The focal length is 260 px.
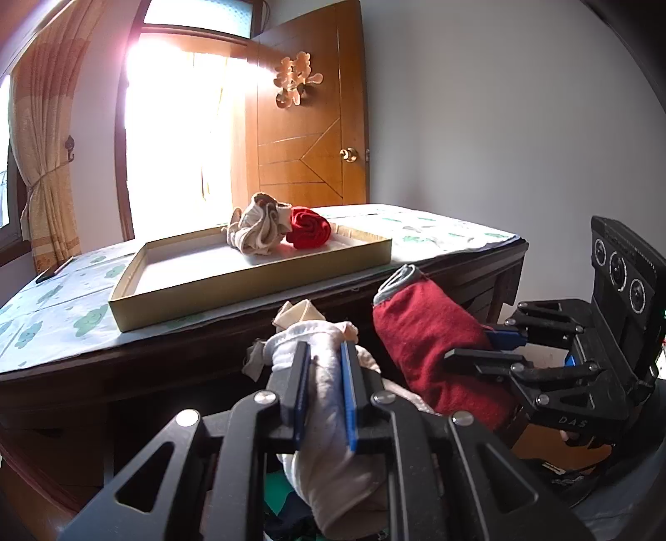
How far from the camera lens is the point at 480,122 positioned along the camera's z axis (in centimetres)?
72.6

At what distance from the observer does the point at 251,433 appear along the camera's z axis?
0.204ft

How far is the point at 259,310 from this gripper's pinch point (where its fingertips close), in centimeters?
9.1

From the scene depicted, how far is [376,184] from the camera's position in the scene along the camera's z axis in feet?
3.663

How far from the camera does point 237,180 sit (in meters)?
1.488

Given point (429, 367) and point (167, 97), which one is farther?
point (167, 97)

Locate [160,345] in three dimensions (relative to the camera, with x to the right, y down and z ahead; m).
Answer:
(-0.125, 0.044, 0.159)

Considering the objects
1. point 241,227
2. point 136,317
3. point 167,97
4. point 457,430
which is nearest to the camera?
point 457,430

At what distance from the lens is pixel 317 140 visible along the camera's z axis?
110.9 centimetres

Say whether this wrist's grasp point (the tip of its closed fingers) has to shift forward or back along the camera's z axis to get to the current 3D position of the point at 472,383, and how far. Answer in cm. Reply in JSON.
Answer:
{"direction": "forward", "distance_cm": 3.0}

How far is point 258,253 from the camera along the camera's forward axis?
338 millimetres

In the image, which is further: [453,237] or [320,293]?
[453,237]

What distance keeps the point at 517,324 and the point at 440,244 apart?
271 millimetres

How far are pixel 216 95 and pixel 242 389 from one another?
2.673 metres

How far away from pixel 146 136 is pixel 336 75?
1.697 meters

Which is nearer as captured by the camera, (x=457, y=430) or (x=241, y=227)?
(x=457, y=430)

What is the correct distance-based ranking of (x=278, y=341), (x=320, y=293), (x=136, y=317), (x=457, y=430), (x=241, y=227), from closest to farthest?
(x=457, y=430), (x=278, y=341), (x=136, y=317), (x=320, y=293), (x=241, y=227)

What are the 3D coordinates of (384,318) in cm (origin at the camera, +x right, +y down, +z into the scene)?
(5.6, 3.1, 24.1)

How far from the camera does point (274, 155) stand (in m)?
1.267

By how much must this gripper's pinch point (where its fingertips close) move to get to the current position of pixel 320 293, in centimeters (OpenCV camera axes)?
(-0.5, -2.9, 10.6)

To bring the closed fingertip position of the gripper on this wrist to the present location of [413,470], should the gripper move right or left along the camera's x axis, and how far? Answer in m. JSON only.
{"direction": "right", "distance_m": 0.022}

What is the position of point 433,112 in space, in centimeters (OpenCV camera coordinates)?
(45.7, -74.0, 82.4)

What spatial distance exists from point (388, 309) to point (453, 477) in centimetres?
19.1

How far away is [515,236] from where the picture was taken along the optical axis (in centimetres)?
47.1

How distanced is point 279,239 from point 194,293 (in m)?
0.195

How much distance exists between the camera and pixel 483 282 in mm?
466

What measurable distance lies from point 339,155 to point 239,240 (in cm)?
96.6
